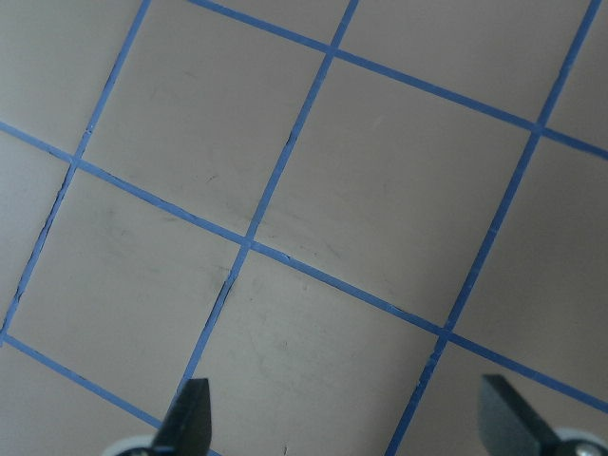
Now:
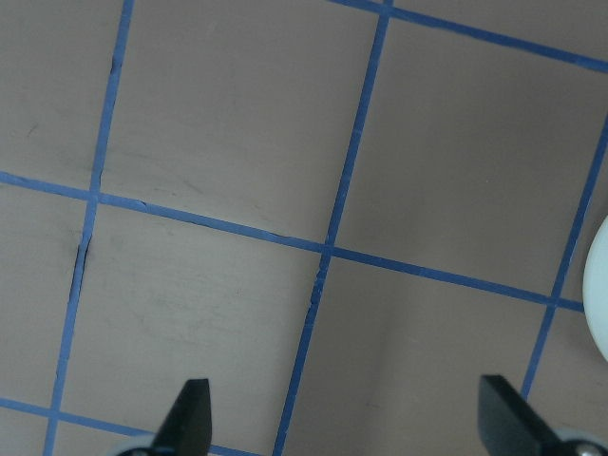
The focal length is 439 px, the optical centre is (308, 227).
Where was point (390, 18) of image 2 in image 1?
[542, 137]
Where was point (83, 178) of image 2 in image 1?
[242, 225]
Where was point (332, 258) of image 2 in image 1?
[448, 343]
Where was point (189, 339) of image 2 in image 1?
[299, 388]
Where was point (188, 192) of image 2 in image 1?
[328, 255]
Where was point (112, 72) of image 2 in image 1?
[288, 144]
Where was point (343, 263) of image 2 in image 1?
[458, 350]
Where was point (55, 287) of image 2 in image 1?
[196, 313]
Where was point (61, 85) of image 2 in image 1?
[244, 147]
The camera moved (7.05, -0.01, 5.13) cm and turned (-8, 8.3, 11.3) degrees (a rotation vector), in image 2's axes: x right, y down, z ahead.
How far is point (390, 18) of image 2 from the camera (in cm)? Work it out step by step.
Same point in image 1: (542, 137)
Lens distortion: small
Corrected for the turn = (542, 137) rotated by (8, -8.3, -11.3) degrees = (447, 41)
Disparity in x = 447 - 390 = 57 px
Pixels from centre = 447 - 308 = 139 px
Depth = (focal length * move right - pixels from centre * move ahead) / disparity = (439 * 7.05 - 139 * 5.13) / 57 = (3094.95 - 713.07) / 57 = 2381.88 / 57 = 41.8 cm
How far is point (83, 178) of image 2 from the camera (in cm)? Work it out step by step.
Same point in image 1: (242, 225)
Lens distortion: small
Corrected for the turn = (242, 225) rotated by (8, -8.3, -11.3) degrees = (169, 183)
Disparity in x = 169 - 83 = 86 px
Pixels from centre = 169 - 308 = -139 px
Depth = (focal length * move right - pixels from centre * move ahead) / disparity = (439 * 7.05 - (-139) * 5.13) / 86 = (3094.95 - (-713.07)) / 86 = 3808.02 / 86 = 44.3 cm
